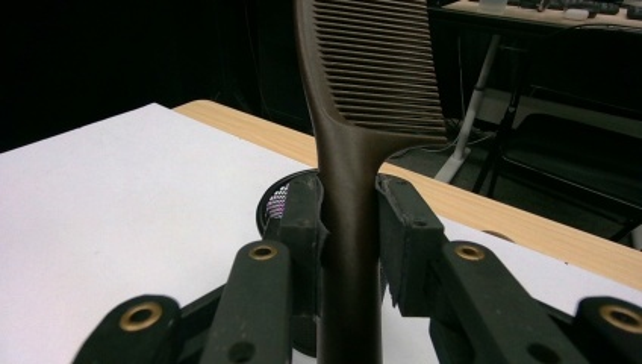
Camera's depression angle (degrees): 35
